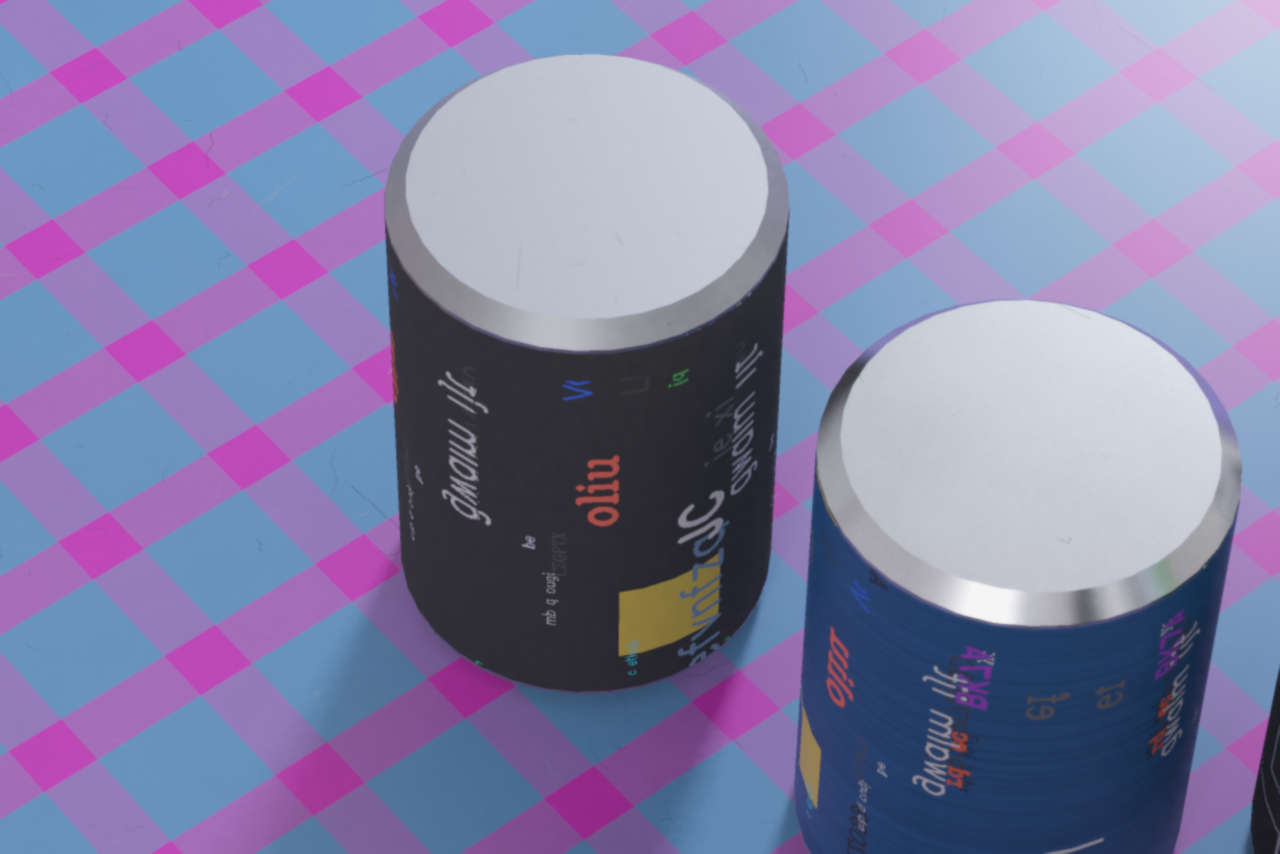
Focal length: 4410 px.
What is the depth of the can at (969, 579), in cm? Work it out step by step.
True size ≈ 7.3 cm
Edge pixels: (808, 569), (1222, 595)
Size in the image = √((1222 − 808)² + (595 − 569)²) = 415 px
Distance from the camera = focal length × true size ÷ size in the image = 4410 × 7.3 ÷ 415 = 77.6 cm
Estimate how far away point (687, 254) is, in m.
0.79
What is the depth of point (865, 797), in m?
0.80
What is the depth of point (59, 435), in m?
0.91
